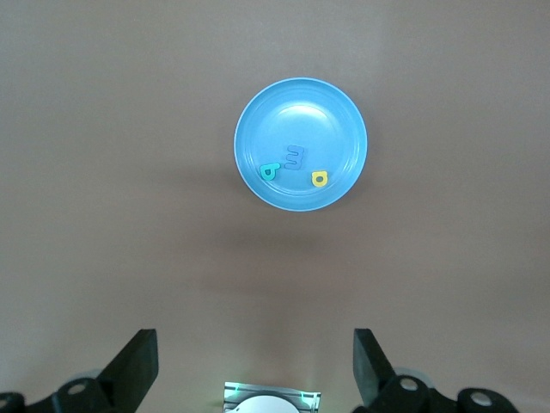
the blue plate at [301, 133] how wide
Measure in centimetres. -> 20
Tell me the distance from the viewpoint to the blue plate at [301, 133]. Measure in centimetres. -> 51
